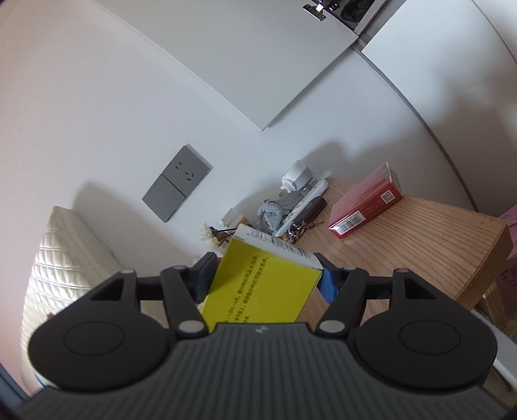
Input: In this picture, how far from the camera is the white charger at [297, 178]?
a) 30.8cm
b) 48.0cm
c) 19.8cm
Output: b) 48.0cm
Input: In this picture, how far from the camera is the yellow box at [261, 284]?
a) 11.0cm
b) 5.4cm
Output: a) 11.0cm
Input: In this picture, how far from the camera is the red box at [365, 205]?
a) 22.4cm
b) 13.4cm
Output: a) 22.4cm
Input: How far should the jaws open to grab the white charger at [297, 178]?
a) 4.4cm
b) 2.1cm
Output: a) 4.4cm
